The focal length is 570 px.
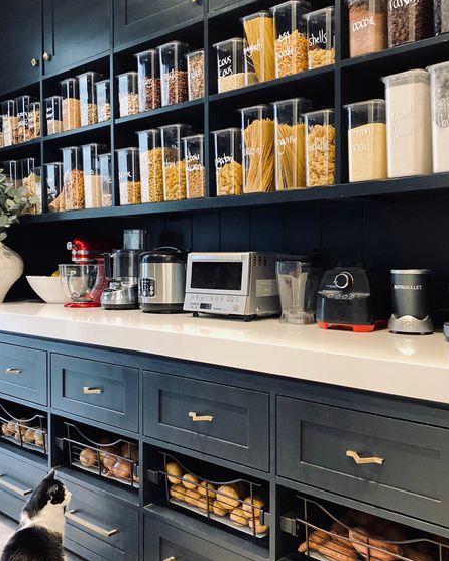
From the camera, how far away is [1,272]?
8.83ft

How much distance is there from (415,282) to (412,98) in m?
0.49

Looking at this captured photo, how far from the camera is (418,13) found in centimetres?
149

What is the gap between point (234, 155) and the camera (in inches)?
75.1

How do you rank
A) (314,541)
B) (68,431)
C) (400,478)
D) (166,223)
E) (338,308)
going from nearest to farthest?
(400,478), (314,541), (338,308), (68,431), (166,223)

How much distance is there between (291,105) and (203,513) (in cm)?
126

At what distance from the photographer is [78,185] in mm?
2521

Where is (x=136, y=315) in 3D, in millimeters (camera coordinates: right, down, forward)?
(-324, 130, 2100)

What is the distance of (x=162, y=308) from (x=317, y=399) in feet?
3.12

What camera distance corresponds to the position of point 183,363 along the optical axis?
161cm

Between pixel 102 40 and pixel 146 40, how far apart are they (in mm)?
300

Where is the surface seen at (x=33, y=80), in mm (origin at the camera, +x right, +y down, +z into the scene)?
(-894, -941, 2679)

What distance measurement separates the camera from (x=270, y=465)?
4.60 feet

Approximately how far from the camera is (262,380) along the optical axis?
1412mm

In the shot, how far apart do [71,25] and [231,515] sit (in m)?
2.09

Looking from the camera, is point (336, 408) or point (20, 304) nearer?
point (336, 408)

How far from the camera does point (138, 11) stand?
2173mm

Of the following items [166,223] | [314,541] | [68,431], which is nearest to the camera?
[314,541]

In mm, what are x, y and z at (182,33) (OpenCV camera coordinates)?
(-153, -896, 2062)

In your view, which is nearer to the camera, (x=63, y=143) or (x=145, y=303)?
(x=145, y=303)

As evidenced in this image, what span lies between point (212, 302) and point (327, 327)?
43cm

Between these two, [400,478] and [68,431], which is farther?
[68,431]

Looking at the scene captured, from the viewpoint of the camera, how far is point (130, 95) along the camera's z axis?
2255mm
